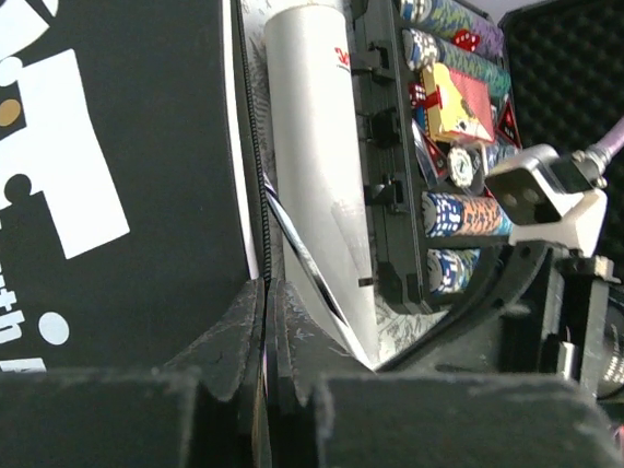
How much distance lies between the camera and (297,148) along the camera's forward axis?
13.62 inches

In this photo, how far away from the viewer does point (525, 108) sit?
56.2cm

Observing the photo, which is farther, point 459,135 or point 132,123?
point 459,135

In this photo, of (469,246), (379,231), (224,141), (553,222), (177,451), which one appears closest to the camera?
(177,451)

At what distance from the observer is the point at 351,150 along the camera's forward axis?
353 millimetres

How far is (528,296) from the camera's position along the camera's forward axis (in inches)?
10.06

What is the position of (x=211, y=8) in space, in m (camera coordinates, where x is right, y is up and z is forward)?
(-0.034, 0.075, 0.154)

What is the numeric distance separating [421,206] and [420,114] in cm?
8.8

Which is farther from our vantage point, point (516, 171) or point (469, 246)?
point (469, 246)

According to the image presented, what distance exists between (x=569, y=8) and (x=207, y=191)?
555mm

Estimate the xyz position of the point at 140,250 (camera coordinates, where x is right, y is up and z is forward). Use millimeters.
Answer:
(-60, -6, 161)

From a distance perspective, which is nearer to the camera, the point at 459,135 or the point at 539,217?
the point at 539,217

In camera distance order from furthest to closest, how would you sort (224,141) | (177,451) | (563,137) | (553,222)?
(563,137)
(553,222)
(224,141)
(177,451)

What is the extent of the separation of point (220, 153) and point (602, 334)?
0.692 ft

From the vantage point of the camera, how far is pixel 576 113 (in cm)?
53.5

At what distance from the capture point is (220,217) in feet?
0.52

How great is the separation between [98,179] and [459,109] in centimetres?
37.2

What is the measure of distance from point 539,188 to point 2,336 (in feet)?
0.90

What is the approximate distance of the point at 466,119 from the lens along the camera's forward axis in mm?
456

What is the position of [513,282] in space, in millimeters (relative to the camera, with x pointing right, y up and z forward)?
(105, -26, 254)

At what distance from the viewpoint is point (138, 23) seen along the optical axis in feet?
0.51

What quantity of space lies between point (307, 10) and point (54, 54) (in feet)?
0.75

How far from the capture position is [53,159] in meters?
0.16
